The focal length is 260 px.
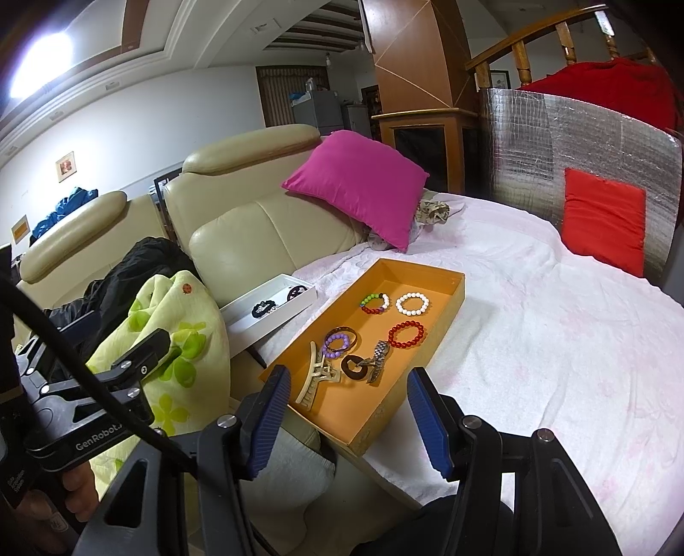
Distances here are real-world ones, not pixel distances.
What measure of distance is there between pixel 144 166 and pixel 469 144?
4.032 m

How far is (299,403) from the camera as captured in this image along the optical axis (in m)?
0.384

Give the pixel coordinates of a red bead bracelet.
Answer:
[407,335]

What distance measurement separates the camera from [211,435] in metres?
0.075

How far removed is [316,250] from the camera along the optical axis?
0.749 meters

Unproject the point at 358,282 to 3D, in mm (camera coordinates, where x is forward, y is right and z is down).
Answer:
(539, 26, -39)

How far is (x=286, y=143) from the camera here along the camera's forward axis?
0.782 meters

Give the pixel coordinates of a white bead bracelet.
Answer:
[413,304]

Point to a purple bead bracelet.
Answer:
[338,343]

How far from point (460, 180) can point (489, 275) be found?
24.44 inches

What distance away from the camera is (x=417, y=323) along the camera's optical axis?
0.468 metres

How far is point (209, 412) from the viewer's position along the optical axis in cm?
30.7

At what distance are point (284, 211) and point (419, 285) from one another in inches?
17.25

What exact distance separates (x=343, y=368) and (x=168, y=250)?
552mm

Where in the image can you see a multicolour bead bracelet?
(375,304)

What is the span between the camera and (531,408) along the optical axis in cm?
28.8

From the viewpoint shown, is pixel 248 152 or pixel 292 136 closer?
pixel 248 152

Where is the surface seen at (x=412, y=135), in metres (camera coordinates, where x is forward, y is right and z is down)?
(1.004, 0.302, -0.759)

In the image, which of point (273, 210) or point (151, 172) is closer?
point (273, 210)

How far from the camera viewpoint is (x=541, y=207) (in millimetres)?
900

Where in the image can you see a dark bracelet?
(264, 309)

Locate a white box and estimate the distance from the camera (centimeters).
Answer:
[240, 314], 60.0 centimeters

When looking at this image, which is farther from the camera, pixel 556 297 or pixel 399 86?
pixel 399 86
